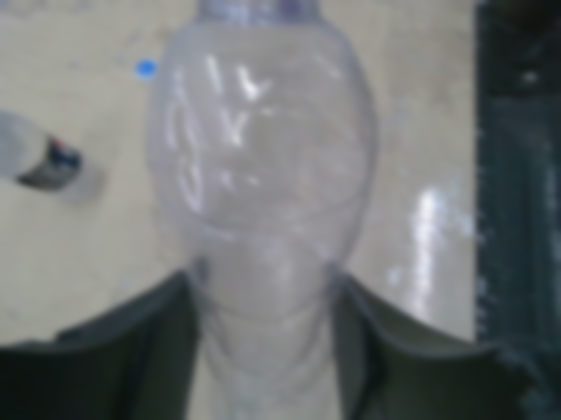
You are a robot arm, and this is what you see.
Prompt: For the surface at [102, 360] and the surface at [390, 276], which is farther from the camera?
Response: Of the surface at [102, 360] and the surface at [390, 276], the one farther from the camera is the surface at [390, 276].

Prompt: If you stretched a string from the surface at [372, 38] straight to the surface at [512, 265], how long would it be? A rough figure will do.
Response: From the surface at [372, 38] to the surface at [512, 265] it is 30 cm.

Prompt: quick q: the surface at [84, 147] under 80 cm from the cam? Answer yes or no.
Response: Yes

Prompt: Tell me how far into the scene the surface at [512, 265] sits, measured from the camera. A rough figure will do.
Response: The range from the camera to the surface at [512, 265] is 30 cm.

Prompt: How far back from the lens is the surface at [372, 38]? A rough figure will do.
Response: Relative to the camera, the surface at [372, 38] sits at a depth of 41 cm.

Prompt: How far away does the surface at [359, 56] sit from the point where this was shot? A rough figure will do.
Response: The scene depth at the surface at [359, 56] is 40 cm.

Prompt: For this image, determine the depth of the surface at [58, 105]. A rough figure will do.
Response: From the lens, the surface at [58, 105] is about 45 cm away.

